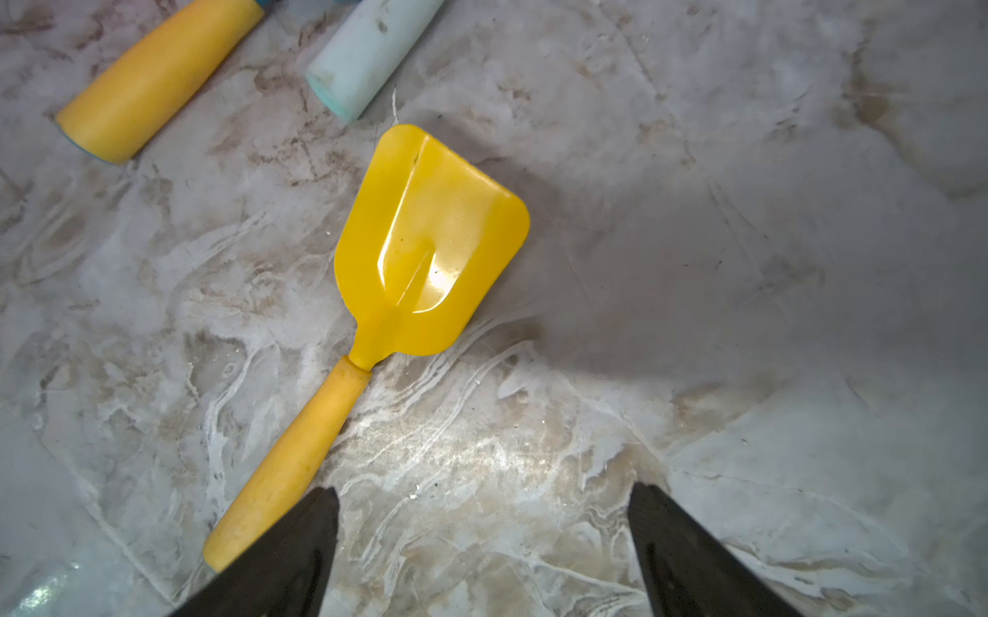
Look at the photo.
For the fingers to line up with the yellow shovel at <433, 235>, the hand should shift 26 mm to the left.
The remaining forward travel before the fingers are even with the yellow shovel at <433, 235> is 92 mm.
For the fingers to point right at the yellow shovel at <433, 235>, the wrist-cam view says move up.
